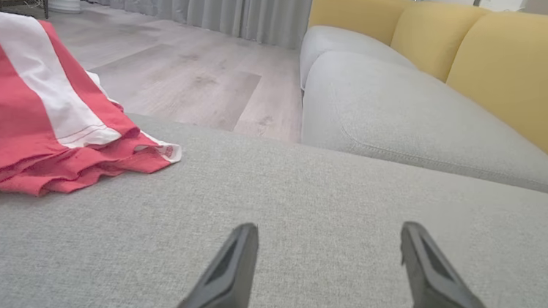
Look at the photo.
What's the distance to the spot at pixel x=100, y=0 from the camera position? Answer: ~3.73 m
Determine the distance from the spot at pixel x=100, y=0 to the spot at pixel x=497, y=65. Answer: ~3.63 m
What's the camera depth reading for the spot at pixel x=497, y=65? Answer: ~1.19 m
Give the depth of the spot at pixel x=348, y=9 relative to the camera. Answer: ~2.73 m
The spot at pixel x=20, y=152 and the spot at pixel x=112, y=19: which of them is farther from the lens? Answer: The spot at pixel x=112, y=19
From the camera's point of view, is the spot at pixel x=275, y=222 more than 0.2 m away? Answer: Yes
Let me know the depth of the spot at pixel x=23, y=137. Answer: ~0.29 m
